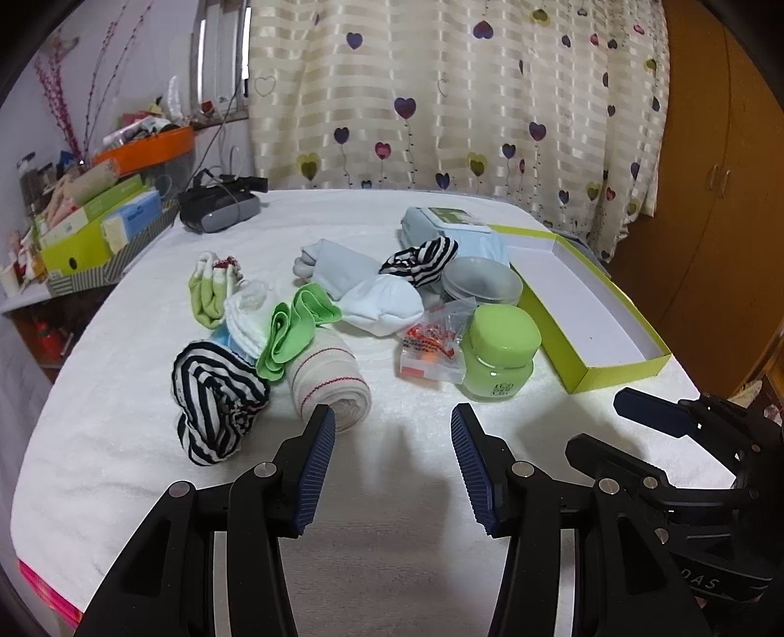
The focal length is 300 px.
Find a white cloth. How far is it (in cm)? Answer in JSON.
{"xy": [325, 375], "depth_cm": 16.8}
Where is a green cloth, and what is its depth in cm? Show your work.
Pixel: (292, 326)
Edge pixels: (256, 364), (327, 294)
Size in pixels = √((327 - 256)² + (364 - 294)²) = 100 px
True size ≈ 6.4 cm
Distance = focal length · true size / size in pixels = 300 · 6.4 / 100 = 19.2 cm
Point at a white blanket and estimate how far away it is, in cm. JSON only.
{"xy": [396, 556], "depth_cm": 13.2}
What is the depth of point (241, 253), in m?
0.37
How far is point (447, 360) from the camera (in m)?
0.20
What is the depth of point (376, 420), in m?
0.20
